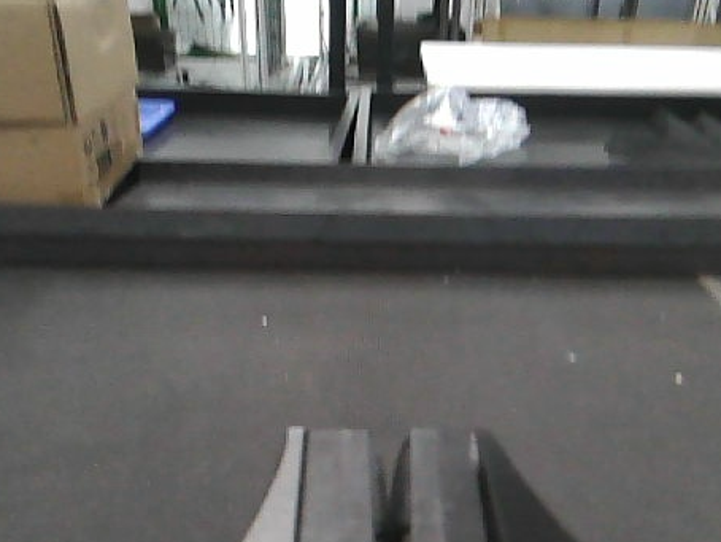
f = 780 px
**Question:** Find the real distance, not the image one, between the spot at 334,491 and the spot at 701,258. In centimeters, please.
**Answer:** 87.8 cm

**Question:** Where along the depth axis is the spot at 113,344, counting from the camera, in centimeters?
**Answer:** 76.0 cm

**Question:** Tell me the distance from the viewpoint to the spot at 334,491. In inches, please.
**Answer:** 3.8 in

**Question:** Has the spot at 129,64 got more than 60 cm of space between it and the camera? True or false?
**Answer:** true

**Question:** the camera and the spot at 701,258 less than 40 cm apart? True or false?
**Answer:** false

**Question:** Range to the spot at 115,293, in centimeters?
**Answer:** 85.0 cm

